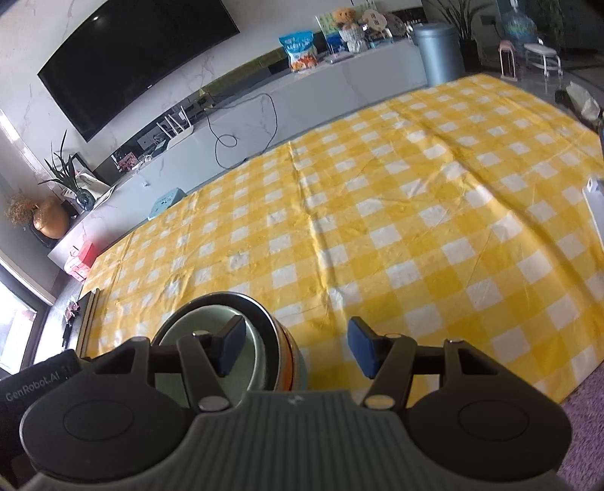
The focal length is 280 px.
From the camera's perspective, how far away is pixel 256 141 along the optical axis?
147.3 cm

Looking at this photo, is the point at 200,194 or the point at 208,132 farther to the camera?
the point at 208,132

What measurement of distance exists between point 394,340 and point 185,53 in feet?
5.52

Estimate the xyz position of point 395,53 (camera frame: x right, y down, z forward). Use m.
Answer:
(0.533, -1.101, 1.198)

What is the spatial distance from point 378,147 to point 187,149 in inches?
52.27

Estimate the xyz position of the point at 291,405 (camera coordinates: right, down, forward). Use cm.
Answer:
(-0.1, 3.3, 5.5)

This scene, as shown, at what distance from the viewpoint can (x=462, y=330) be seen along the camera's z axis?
202mm

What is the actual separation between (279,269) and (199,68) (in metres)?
1.58

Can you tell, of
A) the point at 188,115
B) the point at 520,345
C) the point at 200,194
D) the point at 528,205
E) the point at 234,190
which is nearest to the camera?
the point at 520,345

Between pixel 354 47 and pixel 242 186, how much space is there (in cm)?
133.8

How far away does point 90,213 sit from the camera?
1.55m

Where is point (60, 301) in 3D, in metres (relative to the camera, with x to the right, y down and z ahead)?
(-1.972, 0.386, 1.706)

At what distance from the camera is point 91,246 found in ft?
5.34

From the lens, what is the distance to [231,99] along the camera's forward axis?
4.841 feet

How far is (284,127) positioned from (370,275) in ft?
4.50

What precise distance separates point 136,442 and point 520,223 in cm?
32.9

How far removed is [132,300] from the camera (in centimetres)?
43.4

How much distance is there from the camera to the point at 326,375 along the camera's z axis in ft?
0.76

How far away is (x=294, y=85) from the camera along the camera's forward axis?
128.3 centimetres

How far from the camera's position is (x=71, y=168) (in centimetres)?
143.1

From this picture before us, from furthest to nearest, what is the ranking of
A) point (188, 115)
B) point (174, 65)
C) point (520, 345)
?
1. point (188, 115)
2. point (174, 65)
3. point (520, 345)

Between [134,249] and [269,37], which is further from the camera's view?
[269,37]

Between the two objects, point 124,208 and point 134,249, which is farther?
point 124,208
